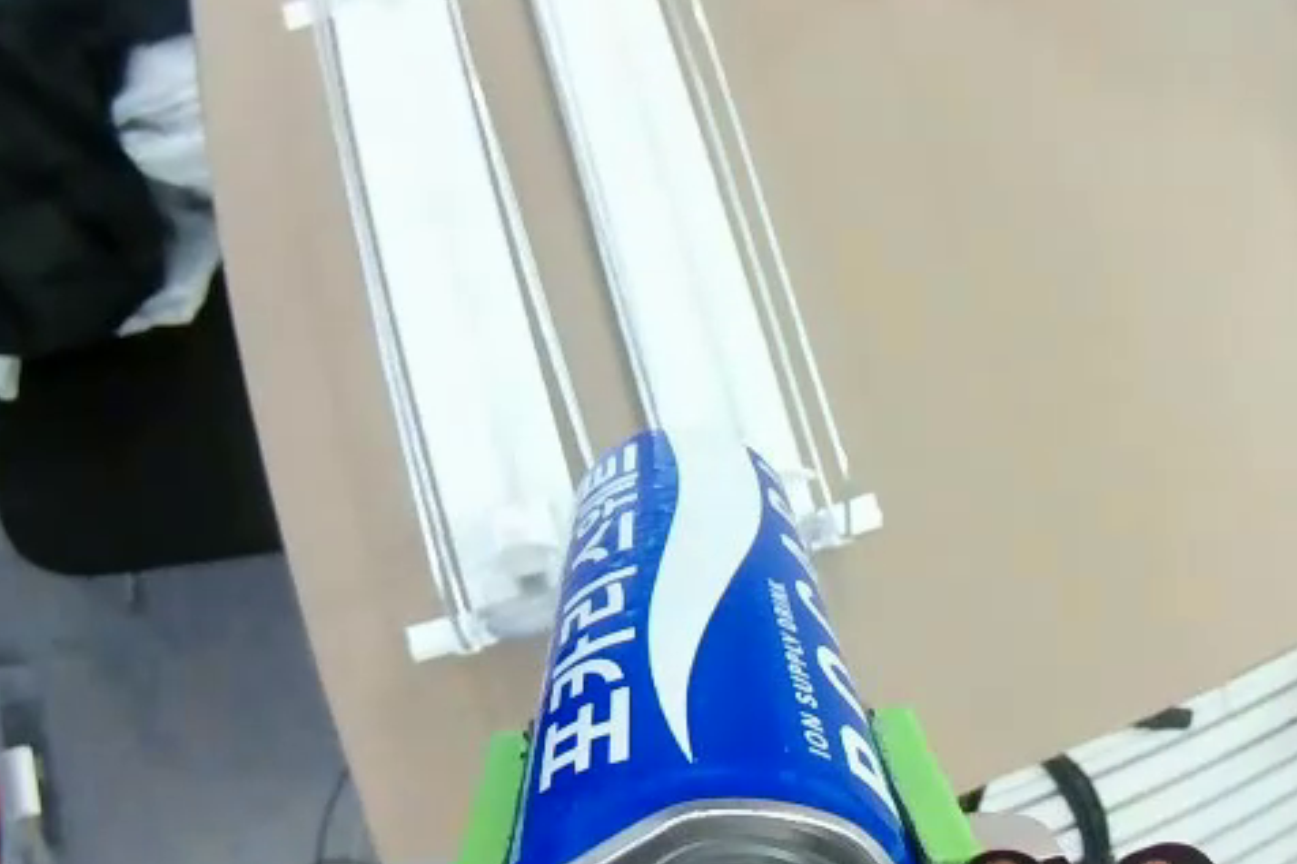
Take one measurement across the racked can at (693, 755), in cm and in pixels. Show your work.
True span ≈ 4.5 cm
Edge pixels: (521, 816), (856, 698)
Span in the image = √((856 − 521)² + (816 − 698)²) = 355 px
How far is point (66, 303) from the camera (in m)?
0.81
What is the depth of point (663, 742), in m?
0.11
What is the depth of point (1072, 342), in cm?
52.6
